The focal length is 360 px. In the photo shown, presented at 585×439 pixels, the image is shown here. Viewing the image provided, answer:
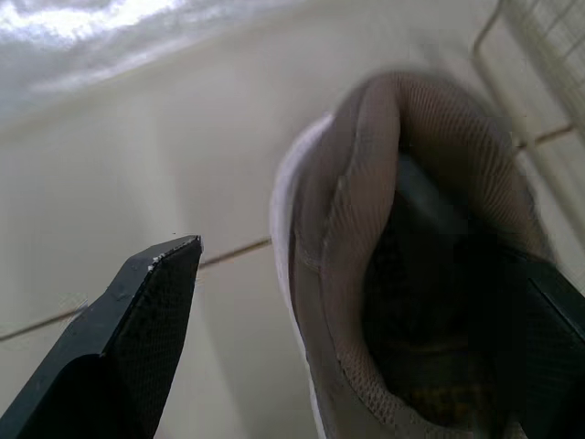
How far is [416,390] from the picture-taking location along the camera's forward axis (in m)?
0.079

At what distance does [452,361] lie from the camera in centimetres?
8.1

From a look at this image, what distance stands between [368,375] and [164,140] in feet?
0.484

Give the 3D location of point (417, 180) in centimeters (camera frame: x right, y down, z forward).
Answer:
(3.1, -1.0, 9.1)

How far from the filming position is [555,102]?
0.556ft

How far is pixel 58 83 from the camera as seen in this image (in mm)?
187

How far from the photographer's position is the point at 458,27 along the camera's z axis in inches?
7.17

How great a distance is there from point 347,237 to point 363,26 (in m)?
0.149

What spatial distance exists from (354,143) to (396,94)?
1.4 centimetres

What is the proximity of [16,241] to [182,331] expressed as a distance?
0.452 feet

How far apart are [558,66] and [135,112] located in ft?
0.675

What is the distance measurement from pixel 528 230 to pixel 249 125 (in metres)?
0.130

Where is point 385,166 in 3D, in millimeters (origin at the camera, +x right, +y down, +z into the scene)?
(19, -11, 75)

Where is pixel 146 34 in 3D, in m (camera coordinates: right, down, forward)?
(-0.078, -0.098, 0.188)

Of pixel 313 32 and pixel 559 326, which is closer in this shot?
pixel 559 326

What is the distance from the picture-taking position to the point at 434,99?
0.077m

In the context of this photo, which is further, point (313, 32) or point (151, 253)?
point (313, 32)

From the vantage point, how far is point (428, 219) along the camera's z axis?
0.093 meters

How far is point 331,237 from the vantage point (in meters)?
0.077

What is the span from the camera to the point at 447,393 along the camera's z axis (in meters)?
0.077

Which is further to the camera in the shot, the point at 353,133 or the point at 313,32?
the point at 313,32
